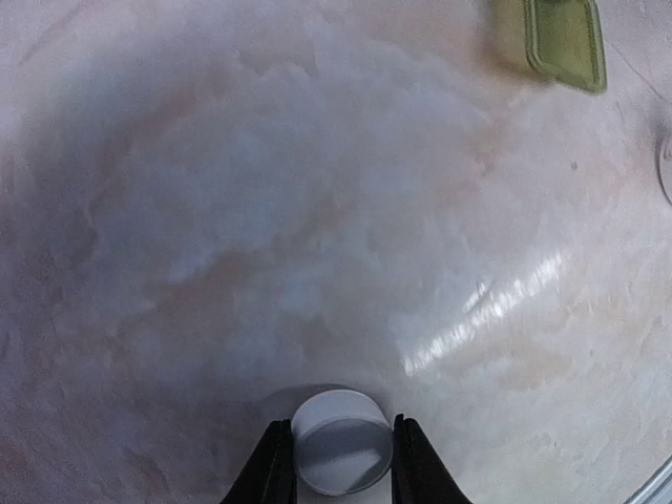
Query: From this vantage point, how far off is the point at (x=267, y=224)?
Result: About 98 millimetres
Query: How far do you reckon the point at (x=61, y=89) is from the point at (x=211, y=459)?
Result: About 131 millimetres
Query: How far do you reckon the point at (x=267, y=224) is from the point at (x=308, y=345)?
Result: About 35 millimetres
Query: Distance from the point at (x=599, y=205) to the point at (x=511, y=350)?
Result: About 59 millimetres
Query: Give me the range from the camera to the point at (x=134, y=271).
Result: About 96 millimetres
